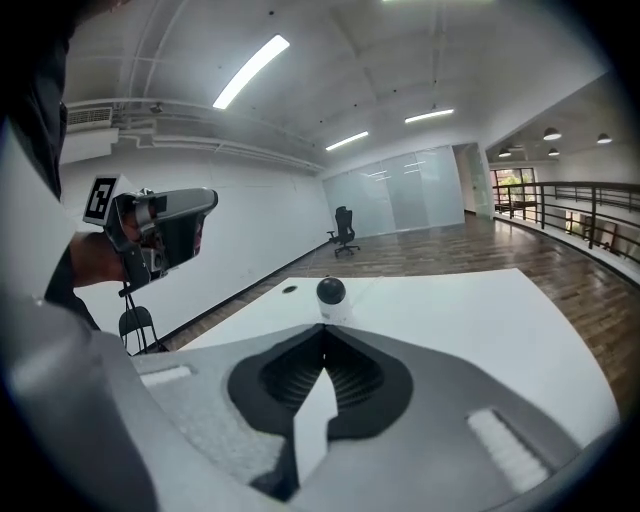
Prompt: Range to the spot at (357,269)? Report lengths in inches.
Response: 95.3

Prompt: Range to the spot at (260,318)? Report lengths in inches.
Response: 16.2

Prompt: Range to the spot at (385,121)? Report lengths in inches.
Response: 129.5

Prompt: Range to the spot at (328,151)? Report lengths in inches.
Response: 169.7

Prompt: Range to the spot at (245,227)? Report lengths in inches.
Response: 105.5

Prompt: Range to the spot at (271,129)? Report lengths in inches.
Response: 109.3

